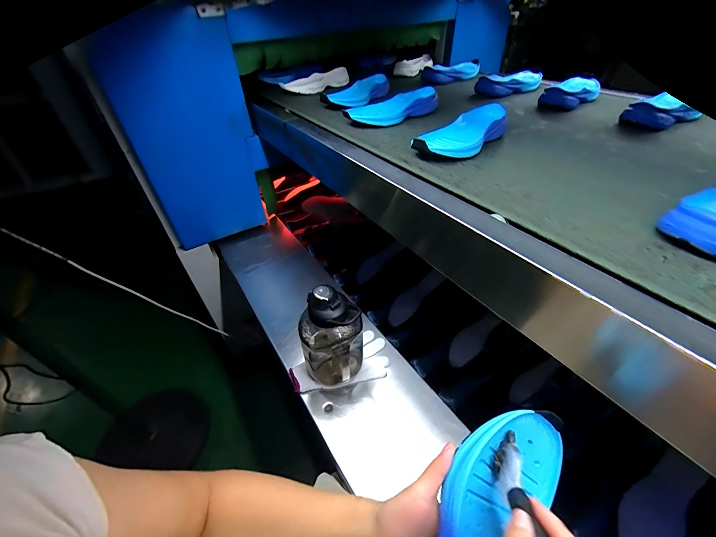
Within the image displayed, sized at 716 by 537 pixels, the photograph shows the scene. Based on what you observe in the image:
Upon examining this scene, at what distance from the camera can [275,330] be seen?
0.794 meters

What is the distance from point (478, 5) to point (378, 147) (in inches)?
41.72

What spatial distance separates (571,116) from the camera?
2.340 ft

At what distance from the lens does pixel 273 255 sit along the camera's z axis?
102.7 cm

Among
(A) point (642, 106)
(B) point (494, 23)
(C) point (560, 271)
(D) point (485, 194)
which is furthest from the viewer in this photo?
(B) point (494, 23)

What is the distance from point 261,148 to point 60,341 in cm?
97.0

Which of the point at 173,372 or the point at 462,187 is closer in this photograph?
the point at 462,187

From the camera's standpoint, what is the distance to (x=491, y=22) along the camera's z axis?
4.066 ft

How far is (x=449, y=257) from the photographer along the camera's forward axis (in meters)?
0.716

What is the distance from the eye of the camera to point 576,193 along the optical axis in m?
0.439

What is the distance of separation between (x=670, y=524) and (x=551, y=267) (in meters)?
0.541

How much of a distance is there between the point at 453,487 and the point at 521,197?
1.191 feet

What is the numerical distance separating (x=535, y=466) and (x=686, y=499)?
0.449 metres

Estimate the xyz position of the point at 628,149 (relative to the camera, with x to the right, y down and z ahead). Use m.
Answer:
(0.480, -0.211, 0.549)

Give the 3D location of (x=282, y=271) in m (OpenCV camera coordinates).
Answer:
(-0.244, 0.009, 0.999)

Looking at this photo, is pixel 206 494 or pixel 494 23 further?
pixel 494 23

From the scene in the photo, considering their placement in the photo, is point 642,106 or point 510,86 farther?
point 510,86

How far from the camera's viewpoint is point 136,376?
127.6 cm

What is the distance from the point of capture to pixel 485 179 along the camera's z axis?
18.59 inches

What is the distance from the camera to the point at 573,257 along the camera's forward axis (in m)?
0.328

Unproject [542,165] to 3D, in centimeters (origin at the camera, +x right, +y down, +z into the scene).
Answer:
(30.0, -16.7, 50.4)

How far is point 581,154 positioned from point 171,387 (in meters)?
1.609

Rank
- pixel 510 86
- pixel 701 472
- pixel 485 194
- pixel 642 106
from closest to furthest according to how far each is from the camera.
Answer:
pixel 485 194 < pixel 701 472 < pixel 642 106 < pixel 510 86
